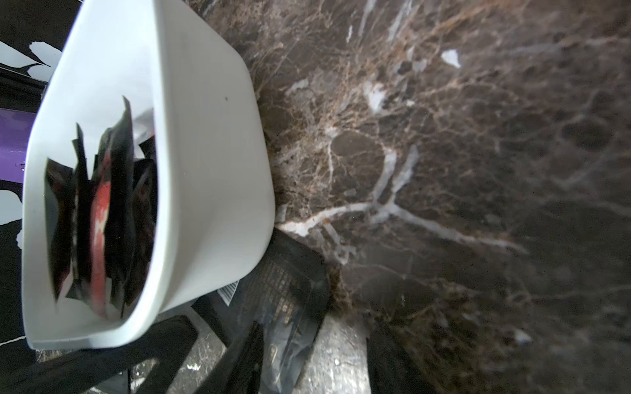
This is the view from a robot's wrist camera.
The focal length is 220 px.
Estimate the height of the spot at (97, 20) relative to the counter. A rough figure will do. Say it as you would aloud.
Six centimetres
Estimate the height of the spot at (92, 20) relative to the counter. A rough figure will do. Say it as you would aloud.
Six centimetres
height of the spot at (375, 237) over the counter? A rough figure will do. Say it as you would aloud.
Zero centimetres
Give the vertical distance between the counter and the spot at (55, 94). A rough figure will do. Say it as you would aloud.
Six centimetres
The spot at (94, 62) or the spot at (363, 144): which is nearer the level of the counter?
The spot at (363, 144)
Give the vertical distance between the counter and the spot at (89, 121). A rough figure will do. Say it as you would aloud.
Four centimetres
